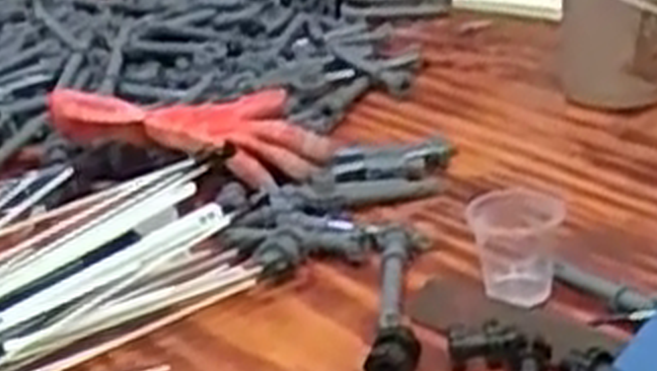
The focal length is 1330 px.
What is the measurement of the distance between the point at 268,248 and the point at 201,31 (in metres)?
0.404

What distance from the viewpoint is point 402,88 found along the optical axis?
107.9cm

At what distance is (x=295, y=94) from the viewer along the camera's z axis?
1.036 metres

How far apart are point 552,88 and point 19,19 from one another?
0.464 meters

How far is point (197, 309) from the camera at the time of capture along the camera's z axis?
75.2 centimetres

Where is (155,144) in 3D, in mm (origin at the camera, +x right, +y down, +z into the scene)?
(-122, -29, 927)

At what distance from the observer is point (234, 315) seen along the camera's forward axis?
2.457 ft

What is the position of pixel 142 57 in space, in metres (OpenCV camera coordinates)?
(-0.155, -0.107, 1.106)

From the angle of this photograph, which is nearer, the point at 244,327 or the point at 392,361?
the point at 392,361

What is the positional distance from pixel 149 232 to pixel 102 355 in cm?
8.6

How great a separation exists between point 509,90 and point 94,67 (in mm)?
341

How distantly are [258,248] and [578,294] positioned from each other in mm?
190

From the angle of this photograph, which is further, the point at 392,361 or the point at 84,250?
the point at 84,250

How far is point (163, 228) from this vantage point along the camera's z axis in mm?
758

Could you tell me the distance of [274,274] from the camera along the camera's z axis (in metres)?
0.784

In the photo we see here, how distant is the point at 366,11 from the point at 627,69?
1.150 ft

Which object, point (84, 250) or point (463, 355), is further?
point (84, 250)

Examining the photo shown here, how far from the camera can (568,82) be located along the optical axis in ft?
3.404

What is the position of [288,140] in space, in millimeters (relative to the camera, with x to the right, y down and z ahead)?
(-28, -31, 924)

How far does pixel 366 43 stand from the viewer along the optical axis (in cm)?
119.7

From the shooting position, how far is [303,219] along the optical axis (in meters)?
0.824
